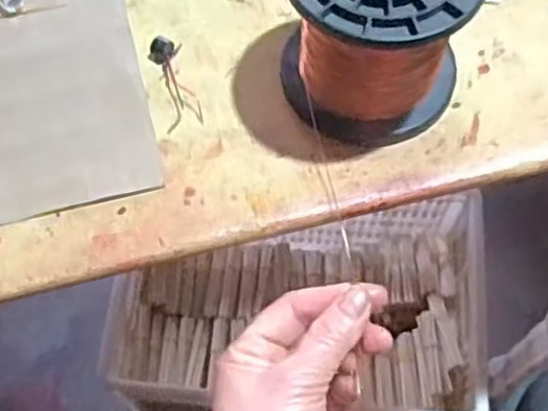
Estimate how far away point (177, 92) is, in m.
0.42
